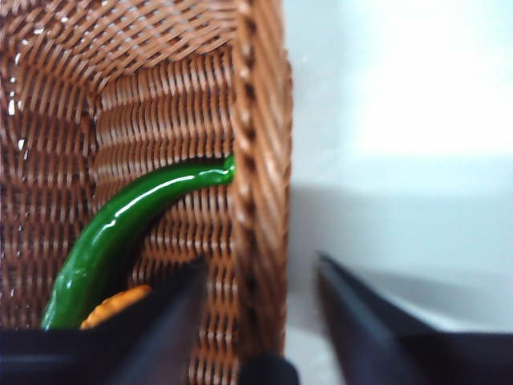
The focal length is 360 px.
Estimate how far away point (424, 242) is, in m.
0.143
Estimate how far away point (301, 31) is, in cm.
17.2
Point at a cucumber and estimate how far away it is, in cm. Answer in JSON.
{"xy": [120, 233], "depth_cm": 18.1}
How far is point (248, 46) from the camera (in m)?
0.107
